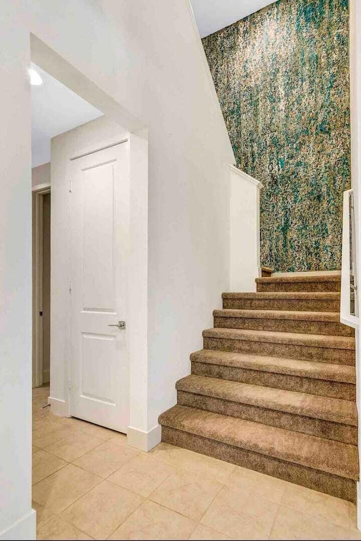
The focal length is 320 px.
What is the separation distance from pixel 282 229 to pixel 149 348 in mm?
3171

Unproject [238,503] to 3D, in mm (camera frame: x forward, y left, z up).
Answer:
(518, -95, -380)

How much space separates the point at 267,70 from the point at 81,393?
5031 millimetres

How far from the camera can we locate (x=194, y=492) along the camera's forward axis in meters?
1.54

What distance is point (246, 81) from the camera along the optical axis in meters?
4.94

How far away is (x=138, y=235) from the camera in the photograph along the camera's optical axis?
2.22 meters

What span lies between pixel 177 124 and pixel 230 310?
5.72ft

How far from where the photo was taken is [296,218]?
4523 millimetres

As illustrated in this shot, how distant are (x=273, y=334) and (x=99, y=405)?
1.54 meters

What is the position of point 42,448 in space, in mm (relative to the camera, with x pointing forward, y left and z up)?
(2205, 955, -1237)

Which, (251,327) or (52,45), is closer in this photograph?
(52,45)

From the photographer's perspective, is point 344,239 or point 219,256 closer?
point 344,239

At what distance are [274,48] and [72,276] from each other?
4515 mm

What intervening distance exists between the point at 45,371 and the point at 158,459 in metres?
2.42

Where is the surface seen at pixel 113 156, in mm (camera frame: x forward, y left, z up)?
(2564, 539, 920)

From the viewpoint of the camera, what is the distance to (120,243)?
252 cm

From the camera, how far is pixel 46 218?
4066 mm

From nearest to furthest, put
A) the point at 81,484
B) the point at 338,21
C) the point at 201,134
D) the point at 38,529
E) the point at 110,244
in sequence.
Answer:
the point at 38,529
the point at 81,484
the point at 110,244
the point at 201,134
the point at 338,21

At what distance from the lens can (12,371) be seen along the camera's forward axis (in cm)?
135

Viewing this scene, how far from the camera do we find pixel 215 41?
5.22 meters

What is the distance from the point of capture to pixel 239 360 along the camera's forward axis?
250 cm

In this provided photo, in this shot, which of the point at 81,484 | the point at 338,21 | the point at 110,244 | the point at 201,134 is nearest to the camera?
the point at 81,484

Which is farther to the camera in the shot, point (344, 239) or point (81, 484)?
point (344, 239)
